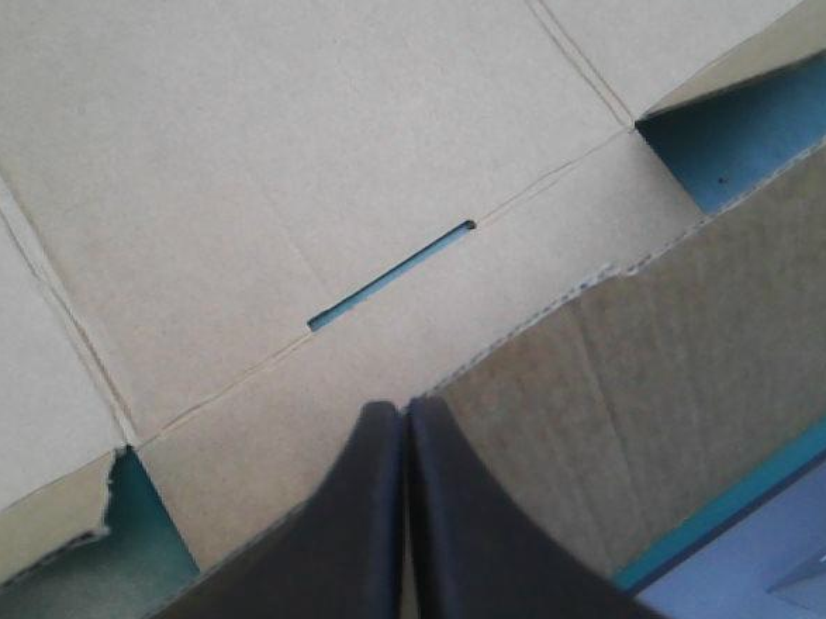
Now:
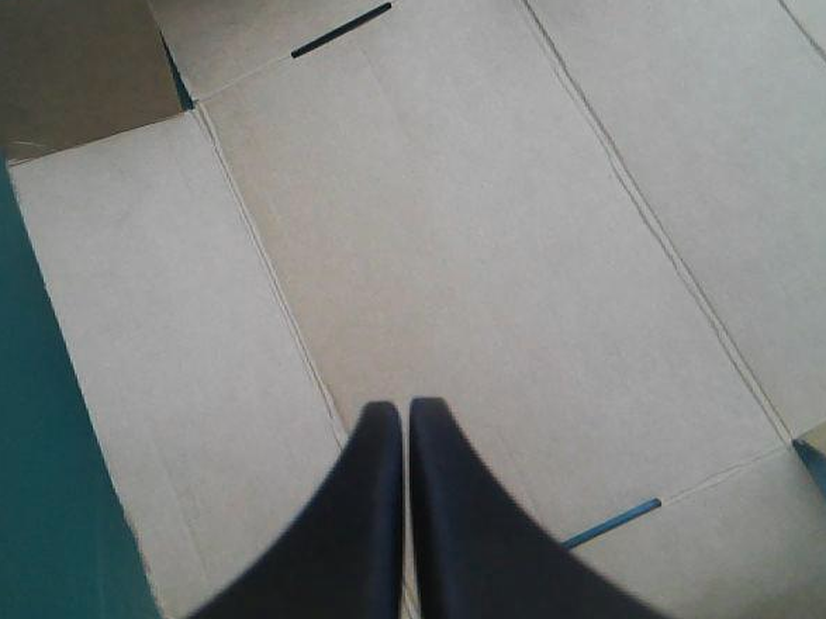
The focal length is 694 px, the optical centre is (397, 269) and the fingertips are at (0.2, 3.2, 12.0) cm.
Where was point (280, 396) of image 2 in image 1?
out of view
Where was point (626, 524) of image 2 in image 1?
[434, 256]
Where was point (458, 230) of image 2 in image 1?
out of view
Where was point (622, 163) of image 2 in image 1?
out of view
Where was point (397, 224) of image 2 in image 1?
out of view
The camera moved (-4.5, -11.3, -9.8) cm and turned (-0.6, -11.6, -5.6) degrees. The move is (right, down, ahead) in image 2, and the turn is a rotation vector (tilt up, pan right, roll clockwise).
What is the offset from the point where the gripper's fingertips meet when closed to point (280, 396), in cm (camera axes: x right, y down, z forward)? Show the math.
In image 1: out of view, so can't triangulate
Estimated depth ~ 34.3 cm
Right of the camera = (x - centre x) * depth / focal length = (280 - 397) * 34.3 / 694 = -5.8 cm
Down from the camera = (y - centre y) * depth / focal length = (396 - 269) * 34.3 / 694 = 6.3 cm
From the fingertips = (right, down, depth) - fingertips = (-5.8, 6.3, 34.3) - (0.2, 3.2, 12.0) = (-6.0, 3.1, 22.3) cm
Between the fingers? no
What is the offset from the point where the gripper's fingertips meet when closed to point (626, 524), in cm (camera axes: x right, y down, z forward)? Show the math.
In image 1: (434, 256)
Lens distortion: small
Without the rotation = (434, 256) rotated by (0.6, 11.6, 5.6) degrees = (580, 259)
Parallax in y = 259 - 524 = -265 px
Pixels from centre = 259 - 269 = -10 px
Depth = (focal length * move down - pixels from centre * move ahead) / parallax = (694 * (-11.3) - (-10) * (-9.8)) / (-265) = (-7842.2 - 98) / (-265) = -7940.2 / (-265) = 30.0 cm
Right of the camera ~ 9.8 cm
Down from the camera ~ 10.9 cm
From the fingertips = (right, down, depth) - fingertips = (9.8, 10.9, 30.0) - (0.2, 3.2, 12.0) = (9.6, 7.7, 18.0) cm
Between the fingers? no
